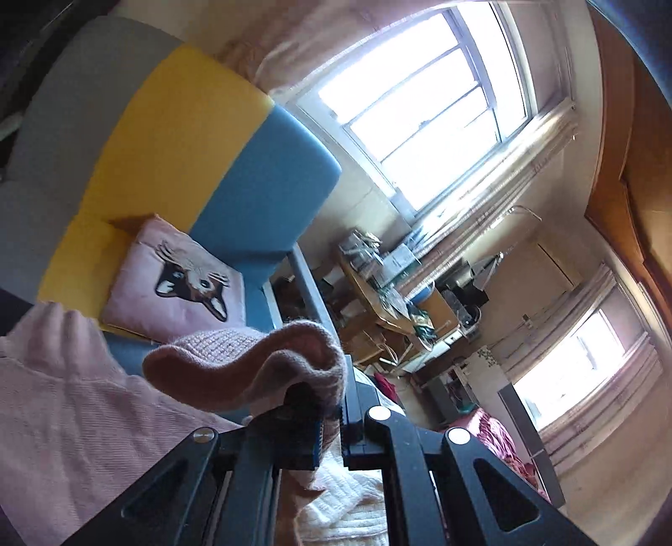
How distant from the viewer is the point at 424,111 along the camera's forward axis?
1.03 metres

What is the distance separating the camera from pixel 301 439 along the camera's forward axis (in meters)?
0.07

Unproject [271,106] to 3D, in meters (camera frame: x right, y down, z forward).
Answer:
(-0.169, -0.510, 0.579)

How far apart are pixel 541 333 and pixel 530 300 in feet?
1.30

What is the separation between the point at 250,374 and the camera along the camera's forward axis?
0.09 m

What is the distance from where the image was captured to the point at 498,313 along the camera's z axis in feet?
7.88

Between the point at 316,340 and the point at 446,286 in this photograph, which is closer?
the point at 316,340

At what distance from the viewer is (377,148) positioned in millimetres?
1126

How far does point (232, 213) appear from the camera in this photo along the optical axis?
2.298 ft

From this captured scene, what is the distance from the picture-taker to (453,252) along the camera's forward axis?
1.43 m

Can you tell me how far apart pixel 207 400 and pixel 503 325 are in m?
2.98

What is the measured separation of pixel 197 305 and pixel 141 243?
231mm

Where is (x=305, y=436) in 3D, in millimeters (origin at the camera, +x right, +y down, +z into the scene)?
(-8, 45, 71)

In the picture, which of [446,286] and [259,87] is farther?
[446,286]

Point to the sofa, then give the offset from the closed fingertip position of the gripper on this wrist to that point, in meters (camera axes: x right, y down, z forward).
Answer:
(234, 167), offset (-0.266, -0.367, 0.487)

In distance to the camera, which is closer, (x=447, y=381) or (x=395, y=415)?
(x=395, y=415)

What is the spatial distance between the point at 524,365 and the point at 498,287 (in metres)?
0.92

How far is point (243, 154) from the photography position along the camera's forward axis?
1.990 ft
